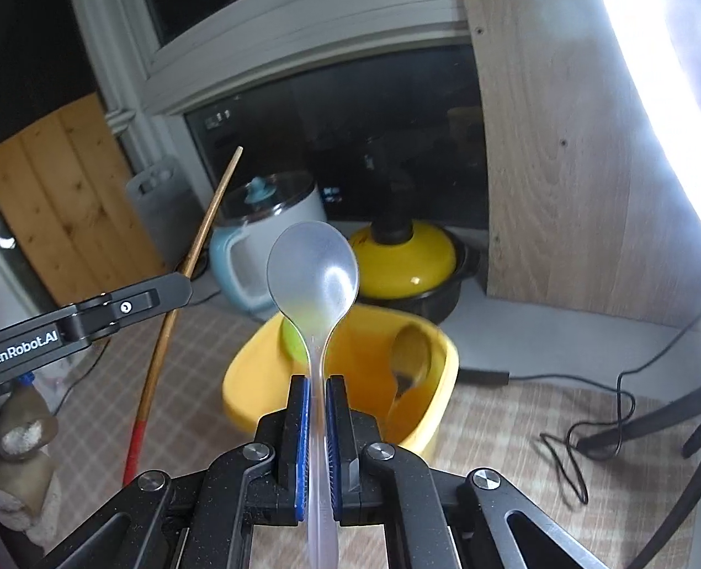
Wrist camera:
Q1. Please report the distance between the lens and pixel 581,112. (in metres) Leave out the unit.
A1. 0.256

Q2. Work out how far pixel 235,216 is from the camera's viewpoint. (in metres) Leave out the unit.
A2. 0.432

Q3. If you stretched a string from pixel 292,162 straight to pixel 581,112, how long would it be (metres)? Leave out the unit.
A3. 0.485

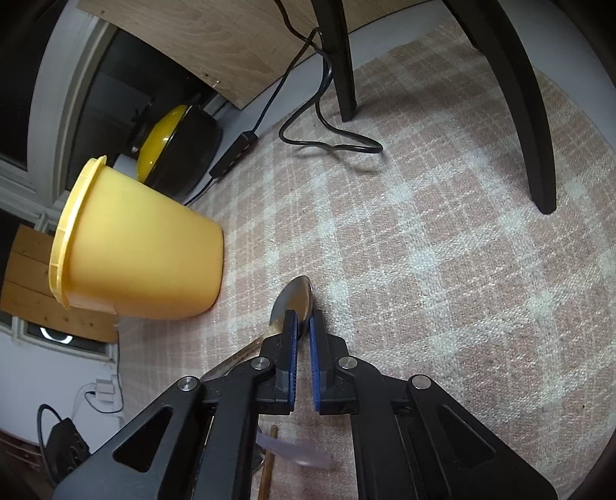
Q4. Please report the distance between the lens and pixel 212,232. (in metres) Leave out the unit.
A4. 0.199

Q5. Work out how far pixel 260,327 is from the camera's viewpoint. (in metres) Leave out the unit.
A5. 0.152

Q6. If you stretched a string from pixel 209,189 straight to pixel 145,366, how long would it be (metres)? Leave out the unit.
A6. 0.299

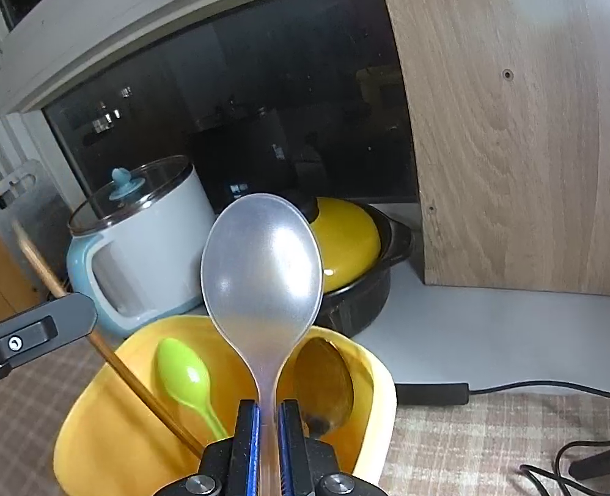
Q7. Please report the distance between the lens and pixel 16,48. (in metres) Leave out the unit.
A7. 0.400

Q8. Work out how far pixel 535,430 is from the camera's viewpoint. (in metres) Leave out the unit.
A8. 0.213

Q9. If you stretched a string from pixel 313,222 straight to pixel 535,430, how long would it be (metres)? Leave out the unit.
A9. 0.241

